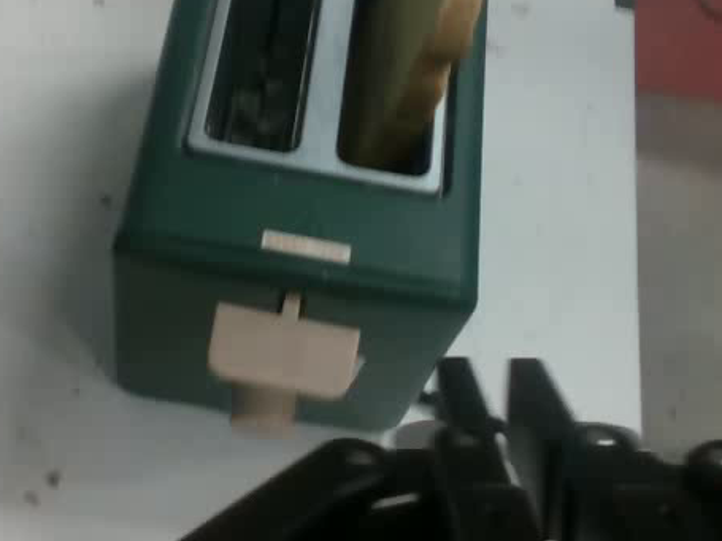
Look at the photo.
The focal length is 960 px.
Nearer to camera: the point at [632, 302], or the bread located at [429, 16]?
the bread located at [429, 16]
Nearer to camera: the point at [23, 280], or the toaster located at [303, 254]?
the toaster located at [303, 254]
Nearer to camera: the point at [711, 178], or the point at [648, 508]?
the point at [648, 508]
